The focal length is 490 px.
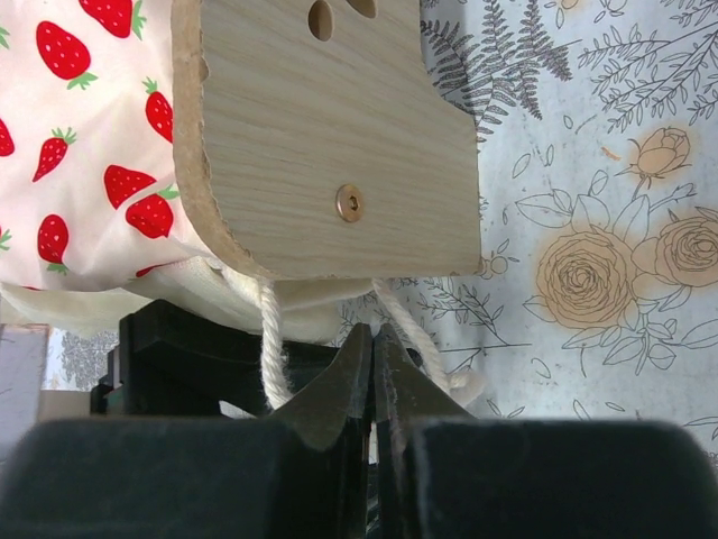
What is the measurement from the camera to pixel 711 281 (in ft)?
0.565

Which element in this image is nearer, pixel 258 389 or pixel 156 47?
pixel 156 47

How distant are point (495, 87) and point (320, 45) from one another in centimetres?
11.1

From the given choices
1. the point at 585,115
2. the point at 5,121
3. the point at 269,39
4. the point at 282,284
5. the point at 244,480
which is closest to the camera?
the point at 244,480

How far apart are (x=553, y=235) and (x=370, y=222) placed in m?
0.093

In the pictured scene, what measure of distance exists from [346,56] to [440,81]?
0.102 m

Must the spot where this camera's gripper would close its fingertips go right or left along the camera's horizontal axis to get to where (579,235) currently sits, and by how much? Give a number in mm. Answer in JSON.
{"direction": "right", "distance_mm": 88}

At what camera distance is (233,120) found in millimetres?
120

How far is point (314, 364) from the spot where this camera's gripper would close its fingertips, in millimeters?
60

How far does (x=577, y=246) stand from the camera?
20.2cm

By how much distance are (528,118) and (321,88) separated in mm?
113

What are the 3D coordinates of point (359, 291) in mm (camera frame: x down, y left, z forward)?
(8, 0, 184)

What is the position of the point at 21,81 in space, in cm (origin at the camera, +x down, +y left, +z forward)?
(-6.4, 11.5, 16.9)

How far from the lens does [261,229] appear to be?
12.5 cm

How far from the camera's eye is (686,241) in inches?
6.97

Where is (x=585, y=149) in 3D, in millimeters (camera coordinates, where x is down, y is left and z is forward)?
(-50, -95, 200)

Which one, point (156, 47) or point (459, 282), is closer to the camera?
point (156, 47)

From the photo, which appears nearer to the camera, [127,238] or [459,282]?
[127,238]

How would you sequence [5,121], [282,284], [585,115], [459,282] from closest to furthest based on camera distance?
[282,284] → [5,121] → [585,115] → [459,282]

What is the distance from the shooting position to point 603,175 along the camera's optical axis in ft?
0.641

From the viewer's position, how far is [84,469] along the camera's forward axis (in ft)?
0.105

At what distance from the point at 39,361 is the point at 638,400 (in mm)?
201

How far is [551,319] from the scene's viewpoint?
0.209 meters

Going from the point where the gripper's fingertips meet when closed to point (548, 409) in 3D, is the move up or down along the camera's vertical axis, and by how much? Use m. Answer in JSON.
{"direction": "down", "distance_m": 0.041}

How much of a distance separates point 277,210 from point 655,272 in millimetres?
148

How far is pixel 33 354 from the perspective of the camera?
0.373 feet

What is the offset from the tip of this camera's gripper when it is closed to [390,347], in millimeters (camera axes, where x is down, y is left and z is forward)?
(-1, -3, -31)
